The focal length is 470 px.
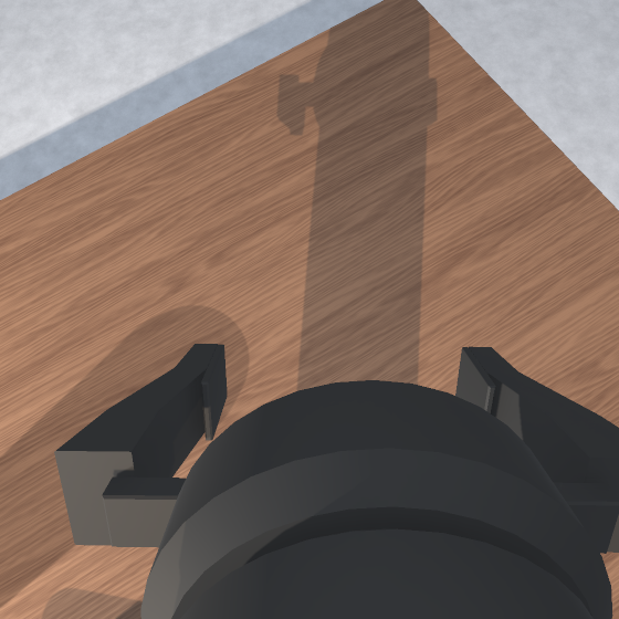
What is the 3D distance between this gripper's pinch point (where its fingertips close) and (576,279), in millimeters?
303

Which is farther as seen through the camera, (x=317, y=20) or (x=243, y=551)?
(x=317, y=20)

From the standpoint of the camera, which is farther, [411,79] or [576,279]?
[411,79]

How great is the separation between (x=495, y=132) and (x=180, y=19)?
1626 mm

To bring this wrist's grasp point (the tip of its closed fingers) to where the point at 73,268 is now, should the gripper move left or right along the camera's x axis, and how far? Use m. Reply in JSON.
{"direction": "left", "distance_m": 0.211}

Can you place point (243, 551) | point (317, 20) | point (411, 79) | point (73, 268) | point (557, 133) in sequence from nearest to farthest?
point (243, 551) < point (73, 268) < point (411, 79) < point (557, 133) < point (317, 20)

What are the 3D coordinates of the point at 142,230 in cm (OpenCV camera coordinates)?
(-14.5, -6.8, 40.7)

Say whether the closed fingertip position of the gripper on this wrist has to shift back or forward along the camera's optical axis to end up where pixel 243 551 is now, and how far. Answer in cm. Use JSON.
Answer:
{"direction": "back", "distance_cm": 9.2}

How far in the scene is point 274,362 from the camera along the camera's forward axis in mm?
365

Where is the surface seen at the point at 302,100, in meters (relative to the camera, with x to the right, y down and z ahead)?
(-0.007, -0.196, 0.440)

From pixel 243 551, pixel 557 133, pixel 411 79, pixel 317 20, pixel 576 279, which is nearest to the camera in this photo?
pixel 243 551

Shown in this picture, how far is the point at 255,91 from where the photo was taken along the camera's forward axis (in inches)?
17.57

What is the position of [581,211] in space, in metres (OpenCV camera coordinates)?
(0.226, -0.081, 0.391)

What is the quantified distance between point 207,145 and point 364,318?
0.217 m

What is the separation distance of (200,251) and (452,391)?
232 mm

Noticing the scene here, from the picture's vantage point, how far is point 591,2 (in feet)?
5.178

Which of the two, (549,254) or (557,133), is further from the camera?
(557,133)

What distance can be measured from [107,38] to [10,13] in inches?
15.83

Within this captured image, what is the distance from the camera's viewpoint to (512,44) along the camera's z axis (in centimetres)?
154.2

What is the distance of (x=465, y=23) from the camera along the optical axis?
1579 mm

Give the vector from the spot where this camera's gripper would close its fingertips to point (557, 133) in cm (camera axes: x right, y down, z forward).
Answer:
(74.5, -55.6, 128.0)

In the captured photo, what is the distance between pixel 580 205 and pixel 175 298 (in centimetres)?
34.6

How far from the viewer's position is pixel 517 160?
0.408 metres

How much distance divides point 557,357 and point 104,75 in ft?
5.675

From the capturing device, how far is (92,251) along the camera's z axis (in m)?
0.403

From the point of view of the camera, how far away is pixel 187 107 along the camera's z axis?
44.5 cm

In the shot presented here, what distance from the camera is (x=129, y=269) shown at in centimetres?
39.6
